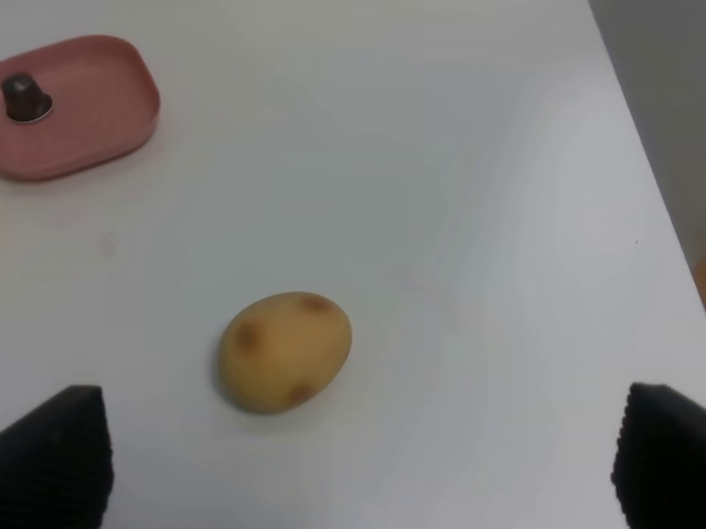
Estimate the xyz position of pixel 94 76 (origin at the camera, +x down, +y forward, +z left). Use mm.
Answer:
(-153, 547, 211)

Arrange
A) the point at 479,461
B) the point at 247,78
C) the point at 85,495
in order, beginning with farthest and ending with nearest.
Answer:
the point at 247,78 → the point at 479,461 → the point at 85,495

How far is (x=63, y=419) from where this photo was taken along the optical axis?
0.334ft

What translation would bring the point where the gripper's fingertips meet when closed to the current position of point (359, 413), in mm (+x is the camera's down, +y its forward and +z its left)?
(57, 273, 0)

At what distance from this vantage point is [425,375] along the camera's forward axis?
0.408m

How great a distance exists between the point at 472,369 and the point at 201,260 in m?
0.192

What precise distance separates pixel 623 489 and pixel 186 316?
34.5 centimetres

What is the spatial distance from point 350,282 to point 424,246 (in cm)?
5.9

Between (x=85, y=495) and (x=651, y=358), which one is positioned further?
(x=651, y=358)

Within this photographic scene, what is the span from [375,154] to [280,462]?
24.2 cm

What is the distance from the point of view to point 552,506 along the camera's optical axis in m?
0.364

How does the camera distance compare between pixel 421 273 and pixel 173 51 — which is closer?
pixel 421 273

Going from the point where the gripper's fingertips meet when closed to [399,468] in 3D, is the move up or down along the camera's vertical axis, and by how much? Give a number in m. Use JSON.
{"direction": "down", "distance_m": 0.083}

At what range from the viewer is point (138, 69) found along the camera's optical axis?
0.548m

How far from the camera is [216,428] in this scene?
0.387 m

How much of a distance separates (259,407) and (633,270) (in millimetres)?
265

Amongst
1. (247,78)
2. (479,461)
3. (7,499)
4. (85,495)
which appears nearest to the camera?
(7,499)

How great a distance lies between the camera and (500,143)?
519 mm

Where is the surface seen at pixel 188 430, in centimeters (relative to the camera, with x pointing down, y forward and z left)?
(9.4, 38.6, 9.6)

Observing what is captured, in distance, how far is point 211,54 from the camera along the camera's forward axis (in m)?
0.571

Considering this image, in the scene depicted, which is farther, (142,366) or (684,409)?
(142,366)

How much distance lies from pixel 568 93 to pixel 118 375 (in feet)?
1.330

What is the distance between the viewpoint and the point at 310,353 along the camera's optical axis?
358mm

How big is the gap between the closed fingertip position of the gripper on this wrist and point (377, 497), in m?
0.263

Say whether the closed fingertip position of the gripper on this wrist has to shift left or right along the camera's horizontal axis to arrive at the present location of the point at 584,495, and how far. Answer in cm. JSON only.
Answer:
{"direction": "right", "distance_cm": 12.1}

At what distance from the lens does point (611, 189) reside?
0.496 metres

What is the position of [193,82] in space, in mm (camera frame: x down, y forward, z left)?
(-150, 552, 132)
